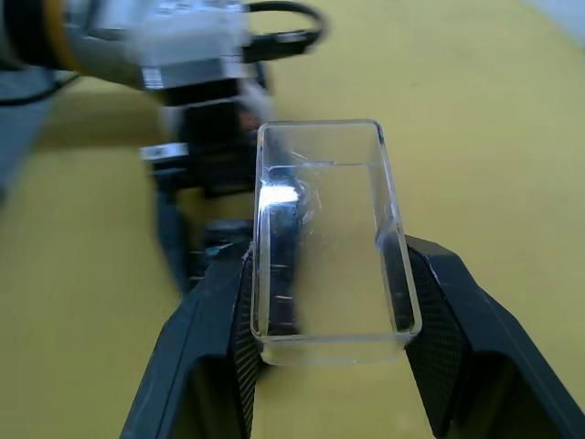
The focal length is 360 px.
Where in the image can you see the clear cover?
(328,233)

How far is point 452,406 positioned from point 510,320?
1.9 centimetres

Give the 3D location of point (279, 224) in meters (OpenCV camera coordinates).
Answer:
(-0.004, 0.002, 0.098)

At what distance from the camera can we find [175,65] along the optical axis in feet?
0.553

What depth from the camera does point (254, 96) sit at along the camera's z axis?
0.195m

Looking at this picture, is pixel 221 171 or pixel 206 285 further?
pixel 221 171

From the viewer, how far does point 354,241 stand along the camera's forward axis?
0.330ft

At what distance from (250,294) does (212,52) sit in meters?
0.136

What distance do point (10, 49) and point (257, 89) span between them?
0.165 m

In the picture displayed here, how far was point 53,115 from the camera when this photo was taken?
0.285m

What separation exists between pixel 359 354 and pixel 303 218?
4.0 centimetres

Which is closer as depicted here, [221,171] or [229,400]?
[229,400]

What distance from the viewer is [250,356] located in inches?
2.83

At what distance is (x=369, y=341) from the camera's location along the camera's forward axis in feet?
0.235

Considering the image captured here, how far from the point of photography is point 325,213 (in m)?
0.105

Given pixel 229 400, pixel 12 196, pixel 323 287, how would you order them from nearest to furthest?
pixel 229 400 → pixel 323 287 → pixel 12 196

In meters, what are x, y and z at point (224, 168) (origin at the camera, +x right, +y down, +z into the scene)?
(-0.036, -0.026, 0.191)

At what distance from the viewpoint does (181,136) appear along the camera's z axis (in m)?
0.187
